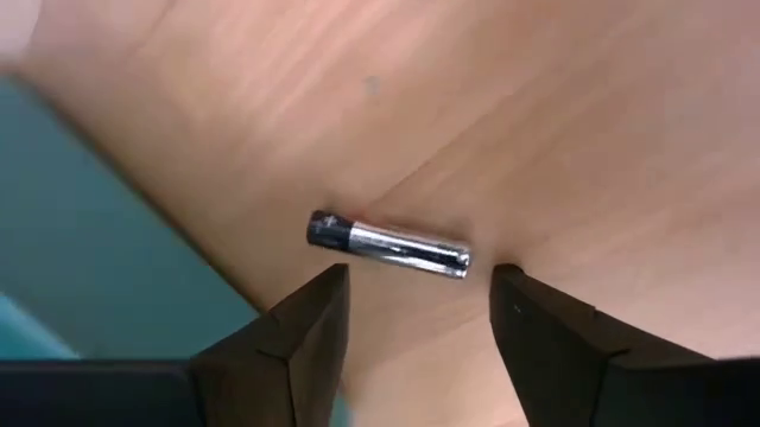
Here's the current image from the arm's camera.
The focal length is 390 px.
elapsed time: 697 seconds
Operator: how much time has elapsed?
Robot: 697 seconds have elapsed.
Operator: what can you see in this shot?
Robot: there's a silver and black battery on a wooden-looking surface, a teal object on the left, and two dark gripper fingers.
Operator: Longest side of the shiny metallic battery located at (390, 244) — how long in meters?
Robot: 0.044 m
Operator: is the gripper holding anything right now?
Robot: no, nothing yet
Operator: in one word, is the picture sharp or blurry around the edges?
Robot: blurry
